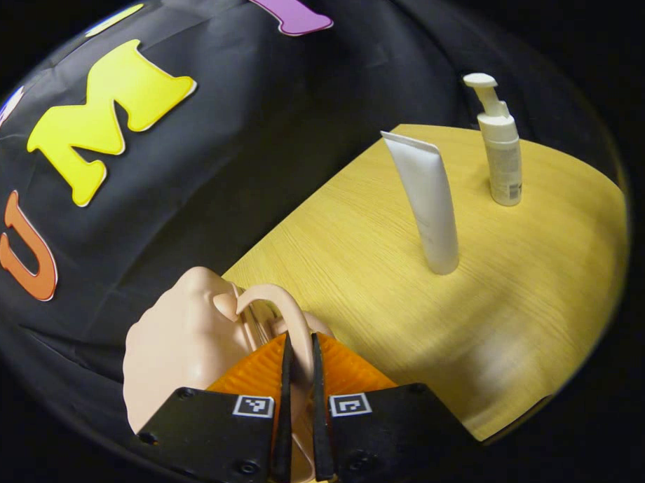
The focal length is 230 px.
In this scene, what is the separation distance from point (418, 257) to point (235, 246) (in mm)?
332

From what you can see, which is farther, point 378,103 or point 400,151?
point 378,103

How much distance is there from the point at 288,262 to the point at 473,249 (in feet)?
0.892

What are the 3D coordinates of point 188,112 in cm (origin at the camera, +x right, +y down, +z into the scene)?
(-21.1, -24.1, 25.4)

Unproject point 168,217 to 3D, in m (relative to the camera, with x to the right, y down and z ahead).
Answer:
(-0.271, -0.049, 0.325)

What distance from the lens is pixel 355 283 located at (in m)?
0.268

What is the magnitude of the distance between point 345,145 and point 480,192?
0.278 meters

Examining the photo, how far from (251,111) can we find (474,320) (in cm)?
44.3

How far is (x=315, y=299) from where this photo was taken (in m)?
0.281

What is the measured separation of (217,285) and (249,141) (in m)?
0.281

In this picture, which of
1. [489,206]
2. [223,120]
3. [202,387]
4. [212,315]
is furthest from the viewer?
[223,120]

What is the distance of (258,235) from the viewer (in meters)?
0.427

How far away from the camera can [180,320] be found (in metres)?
0.140

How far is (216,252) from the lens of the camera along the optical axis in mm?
401

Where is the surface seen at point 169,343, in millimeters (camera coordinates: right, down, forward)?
(-118, 92, 126)

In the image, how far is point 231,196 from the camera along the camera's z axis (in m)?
0.361

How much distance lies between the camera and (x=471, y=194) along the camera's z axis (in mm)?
253

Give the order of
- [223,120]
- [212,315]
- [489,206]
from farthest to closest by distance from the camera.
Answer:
[223,120]
[489,206]
[212,315]

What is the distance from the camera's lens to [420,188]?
0.135 meters

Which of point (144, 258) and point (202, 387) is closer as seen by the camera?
point (202, 387)

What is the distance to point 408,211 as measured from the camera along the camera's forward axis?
299 millimetres

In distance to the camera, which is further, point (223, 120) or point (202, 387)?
point (223, 120)

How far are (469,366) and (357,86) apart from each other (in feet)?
1.752
